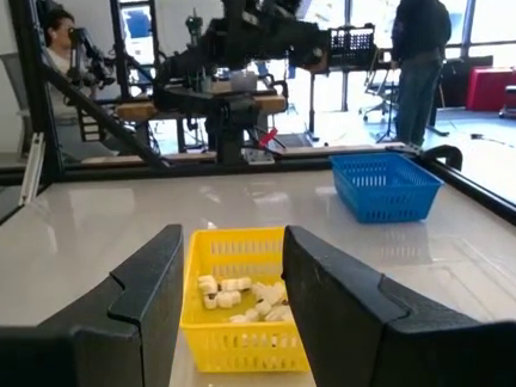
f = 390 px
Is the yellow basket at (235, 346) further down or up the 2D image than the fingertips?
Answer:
down
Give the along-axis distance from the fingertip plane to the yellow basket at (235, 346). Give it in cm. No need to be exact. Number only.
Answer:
14
